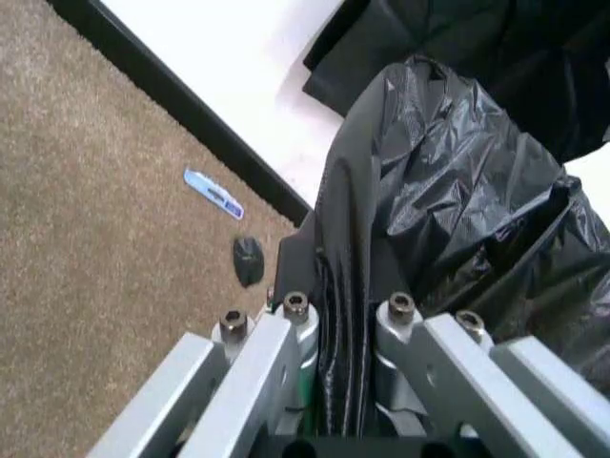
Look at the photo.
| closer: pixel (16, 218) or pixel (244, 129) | pixel (16, 218) |
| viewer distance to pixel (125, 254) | 0.369 m |
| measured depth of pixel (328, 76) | 0.366 m |
